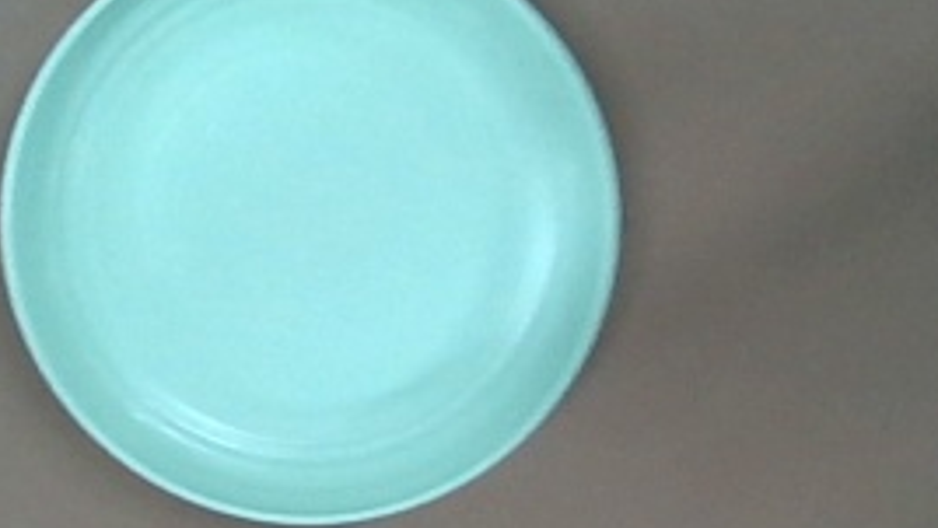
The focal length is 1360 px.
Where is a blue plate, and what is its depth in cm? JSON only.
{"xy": [309, 176], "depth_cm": 45.4}
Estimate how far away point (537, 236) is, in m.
0.47
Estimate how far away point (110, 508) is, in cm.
48.5
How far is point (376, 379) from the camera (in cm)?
47.8
